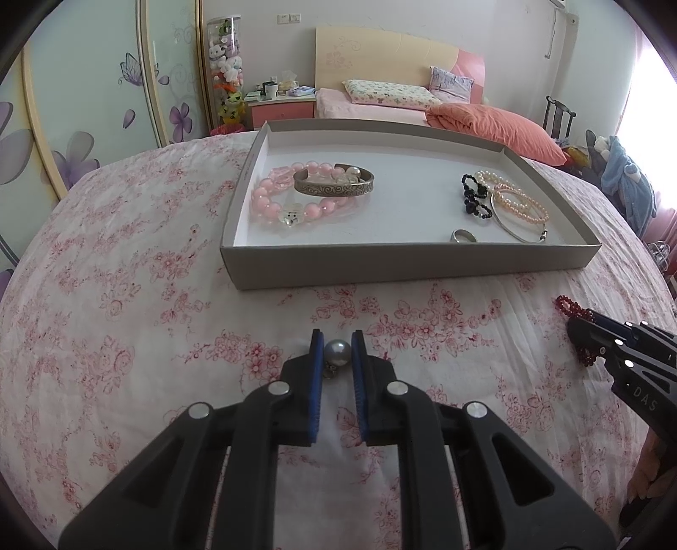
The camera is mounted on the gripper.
The distance between the lens and the grey pearl earring at (337, 352) is 118mm.
From the grey pearl earring at (337, 352) to the engraved metal cuff at (334, 186) it is 119mm.
The image puts the engraved metal cuff at (334, 186) at a depth of 181mm.
The image puts point (442, 288) at a depth of 155mm.
Looking through the camera, point (379, 125) is about 263mm away.
